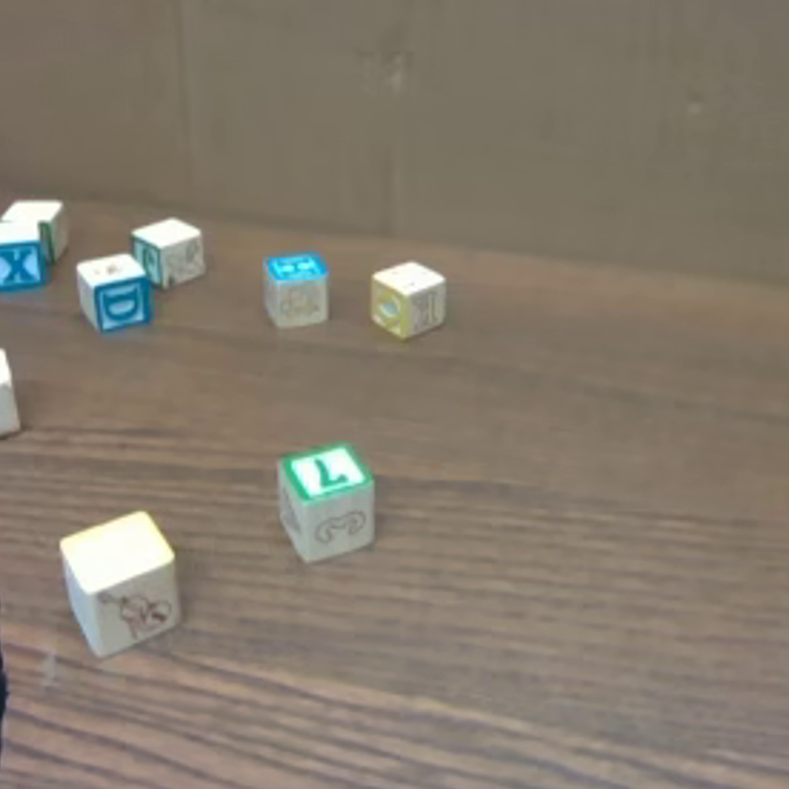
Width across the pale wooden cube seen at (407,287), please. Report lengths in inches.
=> The breadth of the pale wooden cube seen at (407,287) is about 1.6 inches.
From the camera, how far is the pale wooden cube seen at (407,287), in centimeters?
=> The estimated depth of the pale wooden cube seen at (407,287) from the camera is 51.0 centimeters.
